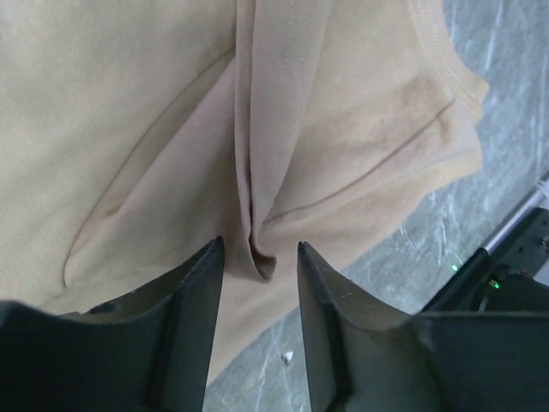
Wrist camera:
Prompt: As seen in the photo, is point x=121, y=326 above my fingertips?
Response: No.

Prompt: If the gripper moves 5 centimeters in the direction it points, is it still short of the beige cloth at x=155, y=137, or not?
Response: no

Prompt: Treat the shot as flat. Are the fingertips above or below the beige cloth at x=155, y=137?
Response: In the shot, the fingertips are below the beige cloth at x=155, y=137.

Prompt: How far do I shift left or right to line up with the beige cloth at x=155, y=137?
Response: From here, 0.041 meters left.

